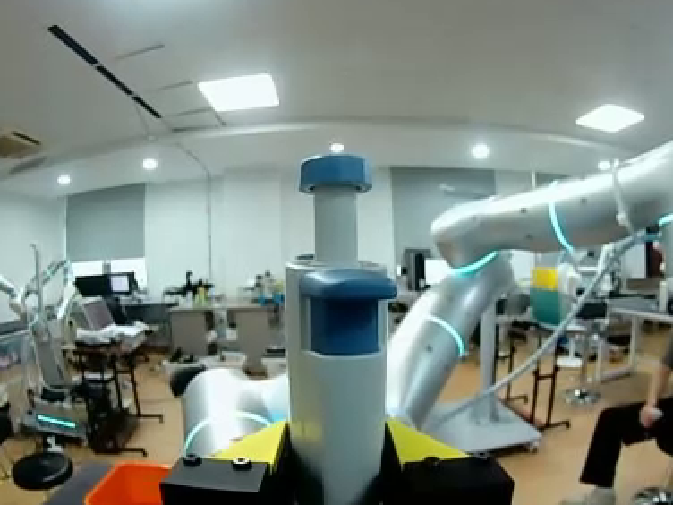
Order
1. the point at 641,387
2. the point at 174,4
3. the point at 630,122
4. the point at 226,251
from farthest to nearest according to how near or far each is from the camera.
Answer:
1. the point at 226,251
2. the point at 630,122
3. the point at 641,387
4. the point at 174,4

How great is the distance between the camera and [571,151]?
4.22m

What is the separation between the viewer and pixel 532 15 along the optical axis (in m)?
1.79

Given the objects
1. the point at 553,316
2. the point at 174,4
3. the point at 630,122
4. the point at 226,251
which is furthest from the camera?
the point at 226,251

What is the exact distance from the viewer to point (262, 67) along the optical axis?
258.6 cm

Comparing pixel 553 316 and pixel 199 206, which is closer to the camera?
pixel 553 316

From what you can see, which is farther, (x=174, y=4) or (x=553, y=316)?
(x=553, y=316)

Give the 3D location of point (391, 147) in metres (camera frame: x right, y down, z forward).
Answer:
(0.670, -1.296, 4.544)

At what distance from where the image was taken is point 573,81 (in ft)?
8.31

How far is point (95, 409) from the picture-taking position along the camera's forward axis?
217.5cm

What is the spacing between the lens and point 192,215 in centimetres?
525.4

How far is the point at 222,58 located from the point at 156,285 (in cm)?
384.3

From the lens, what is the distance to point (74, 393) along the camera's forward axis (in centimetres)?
212.0

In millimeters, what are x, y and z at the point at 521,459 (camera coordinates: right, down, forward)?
(1098, 1191, 1799)

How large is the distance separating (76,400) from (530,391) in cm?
364.1

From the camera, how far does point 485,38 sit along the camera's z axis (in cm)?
215.7

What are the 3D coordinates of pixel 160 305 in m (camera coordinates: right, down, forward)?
(-2.475, 0.711, 4.904)

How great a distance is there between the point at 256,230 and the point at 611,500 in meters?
4.86

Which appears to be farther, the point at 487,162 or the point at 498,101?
the point at 487,162

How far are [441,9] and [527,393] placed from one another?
302.1cm

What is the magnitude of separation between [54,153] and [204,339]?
2.86 meters

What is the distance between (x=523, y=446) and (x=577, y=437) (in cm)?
41.5

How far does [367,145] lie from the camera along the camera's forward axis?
14.590 feet
